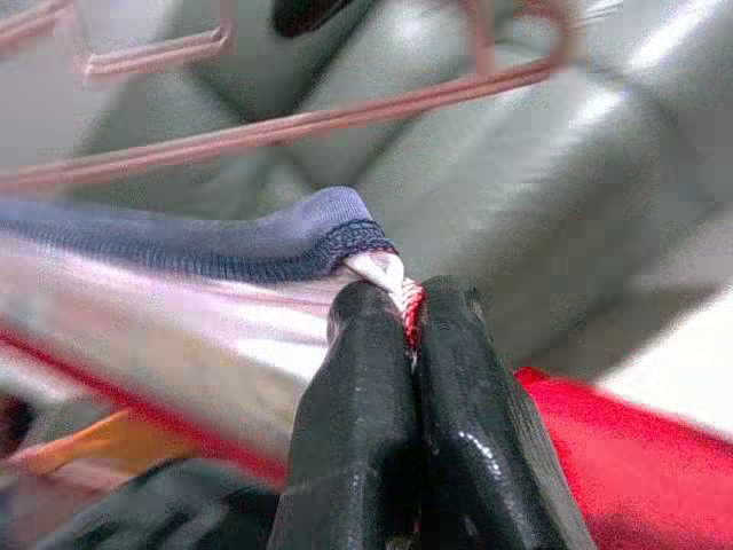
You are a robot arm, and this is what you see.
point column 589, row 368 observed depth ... 87 cm
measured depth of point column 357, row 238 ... 10 cm
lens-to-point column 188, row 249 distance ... 12 cm
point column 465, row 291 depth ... 8 cm
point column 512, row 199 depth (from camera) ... 64 cm
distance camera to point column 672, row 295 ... 84 cm
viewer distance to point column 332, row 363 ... 7 cm
